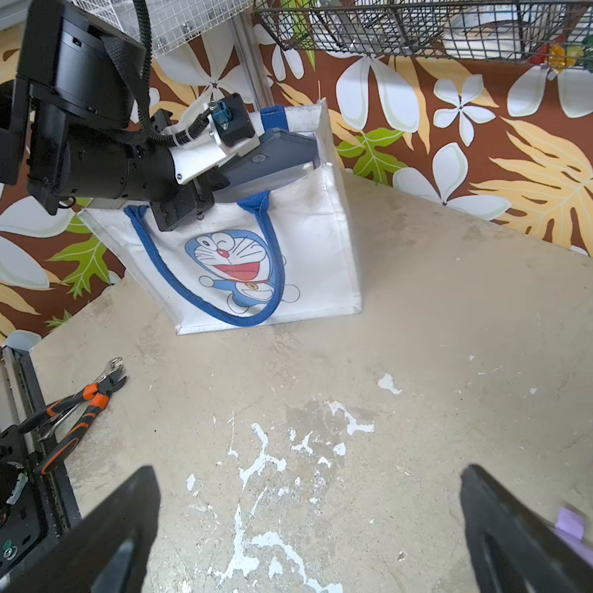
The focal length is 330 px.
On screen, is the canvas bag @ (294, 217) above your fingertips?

yes

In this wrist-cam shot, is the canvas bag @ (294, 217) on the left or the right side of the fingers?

left

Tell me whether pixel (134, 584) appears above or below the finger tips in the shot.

below

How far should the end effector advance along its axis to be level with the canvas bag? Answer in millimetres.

about 313 mm

